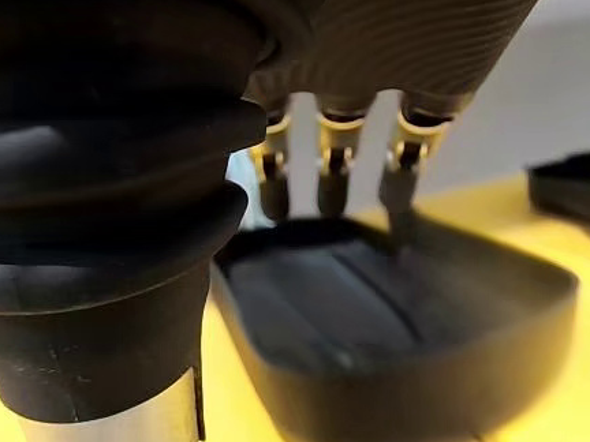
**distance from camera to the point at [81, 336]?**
Around 0.060 m

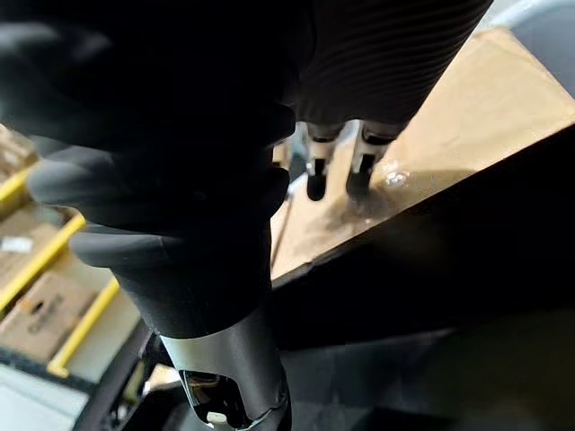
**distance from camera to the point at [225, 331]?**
Around 0.082 m

